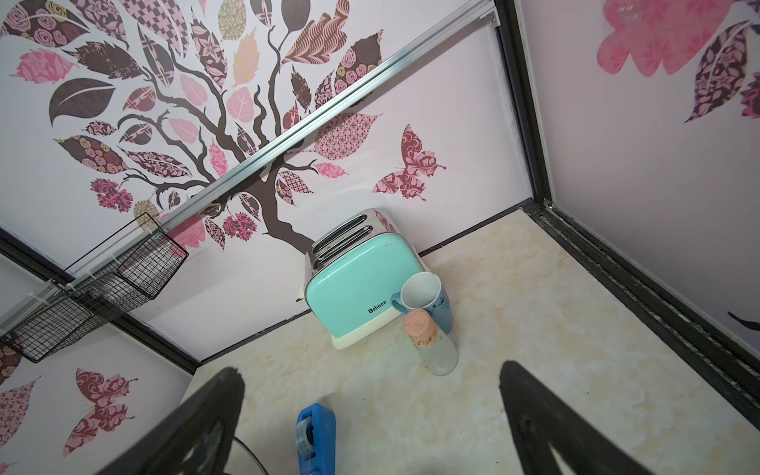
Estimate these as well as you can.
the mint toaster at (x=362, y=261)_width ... 24 centimeters
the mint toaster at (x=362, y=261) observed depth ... 54 centimeters
